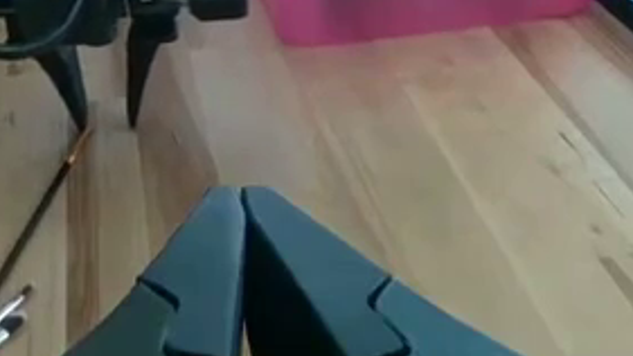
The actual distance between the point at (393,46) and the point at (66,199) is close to 259 mm.
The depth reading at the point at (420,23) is 537 mm.
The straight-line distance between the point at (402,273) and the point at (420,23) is 221 mm.
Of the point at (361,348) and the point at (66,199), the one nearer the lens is the point at (361,348).
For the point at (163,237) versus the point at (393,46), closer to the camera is the point at (163,237).
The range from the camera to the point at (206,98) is 479 mm.
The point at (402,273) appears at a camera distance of 386 mm.
